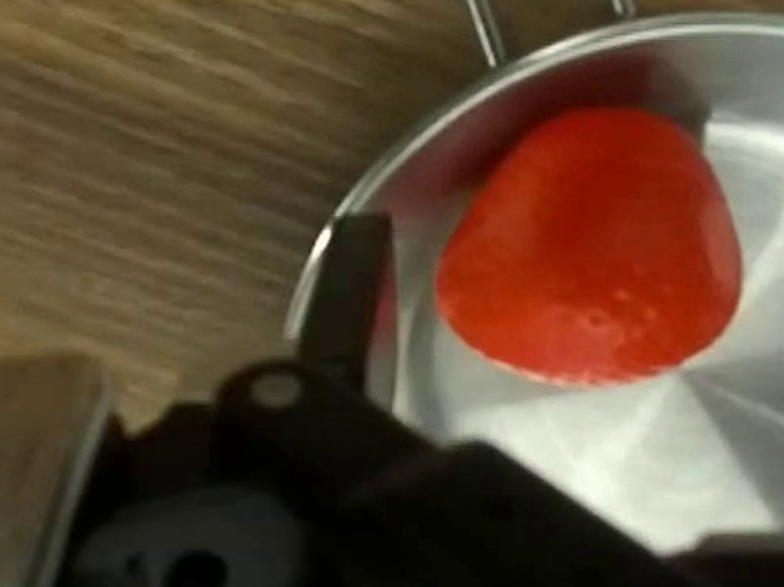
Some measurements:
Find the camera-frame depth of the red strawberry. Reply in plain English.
The distance from the camera to the red strawberry is 7 inches.
